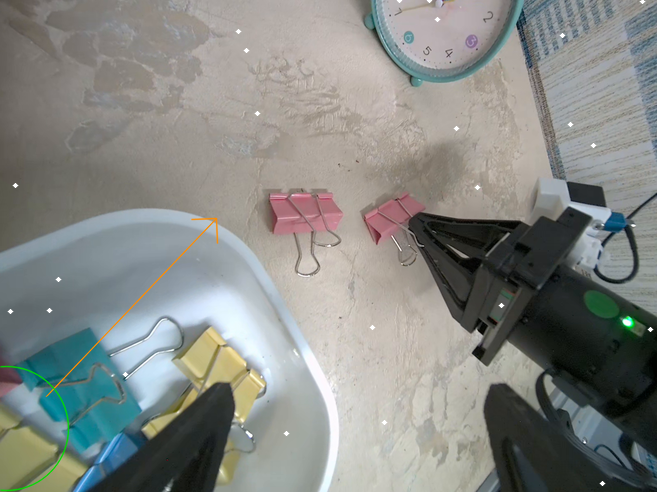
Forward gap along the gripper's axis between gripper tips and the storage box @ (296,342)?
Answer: 41 millimeters
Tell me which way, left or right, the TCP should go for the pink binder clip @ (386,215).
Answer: Right
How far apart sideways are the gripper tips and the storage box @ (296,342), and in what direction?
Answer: 34 millimeters to the left
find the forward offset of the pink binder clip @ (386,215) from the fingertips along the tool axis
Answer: 166 millimeters
